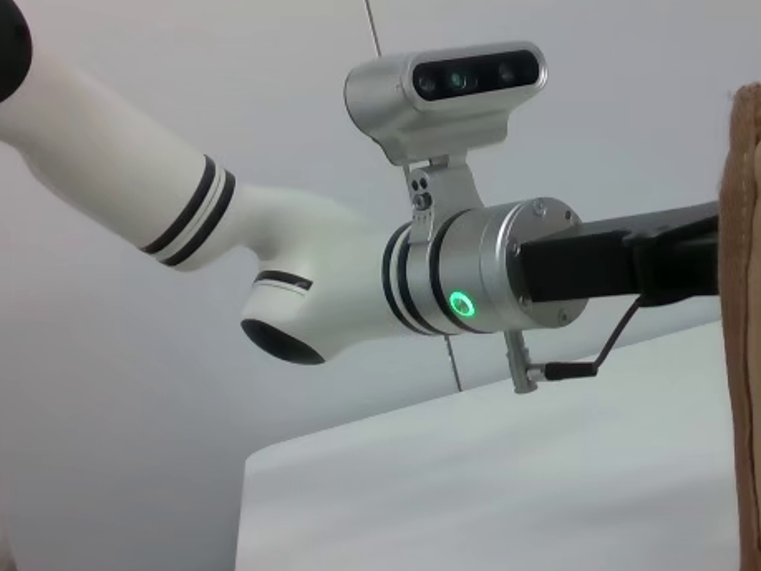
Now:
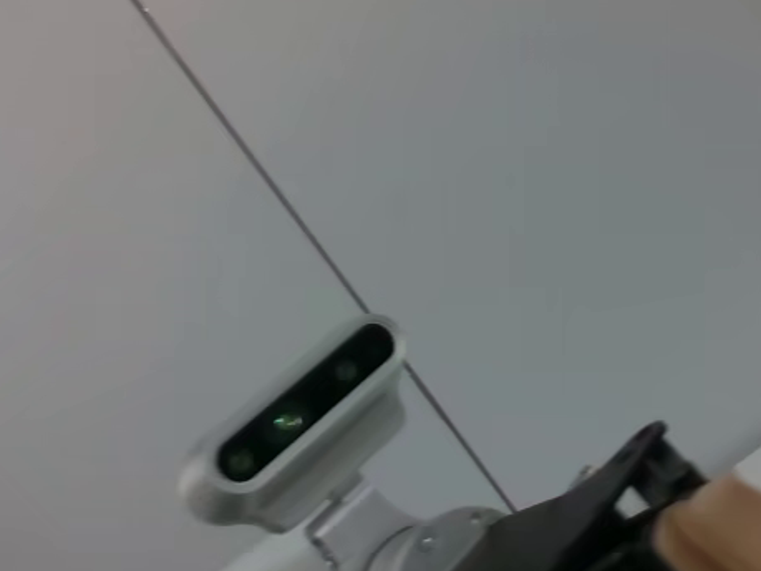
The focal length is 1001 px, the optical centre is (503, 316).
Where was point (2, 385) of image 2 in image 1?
[56, 7]
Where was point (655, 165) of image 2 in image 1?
[665, 73]
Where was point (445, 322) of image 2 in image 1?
hidden
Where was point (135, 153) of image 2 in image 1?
out of view
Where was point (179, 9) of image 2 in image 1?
out of view
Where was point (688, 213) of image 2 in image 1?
[676, 124]
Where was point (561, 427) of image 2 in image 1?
hidden
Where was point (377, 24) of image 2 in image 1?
out of view
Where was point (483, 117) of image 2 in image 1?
out of view
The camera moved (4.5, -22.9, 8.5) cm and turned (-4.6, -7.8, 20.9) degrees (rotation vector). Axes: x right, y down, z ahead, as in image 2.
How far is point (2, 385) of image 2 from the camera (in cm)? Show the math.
Match in image 1: (56, 7)
Lens distortion: small
With the camera's turn undone = (56, 7) rotated by (4.6, 7.8, -20.9) degrees = (111, 90)
Disparity in y = 90 − 385 = -295 px
Pixels from centre = 90 − 316 = -226 px
Depth = (focal length × move down − pixels from centre × move ahead) / disparity = (1001 × (-22.9) − (-226) × 8.5) / (-295) = (-22922.9 − (-1921)) / (-295) = -21001.9 / (-295) = 71.2 cm
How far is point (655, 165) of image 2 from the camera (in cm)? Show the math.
Match in image 1: (665, 73)
Lens distortion: small
With the camera's turn undone = (665, 73) rotated by (4.6, 7.8, -20.9) degrees = (693, -90)
Disparity in y = -90 − 165 = -255 px
Pixels from centre = -90 − 316 = -406 px
Depth = (focal length × move down − pixels from centre × move ahead) / disparity = (1001 × (-22.9) − (-406) × 8.5) / (-255) = (-22922.9 − (-3451)) / (-255) = -19471.9 / (-255) = 76.4 cm
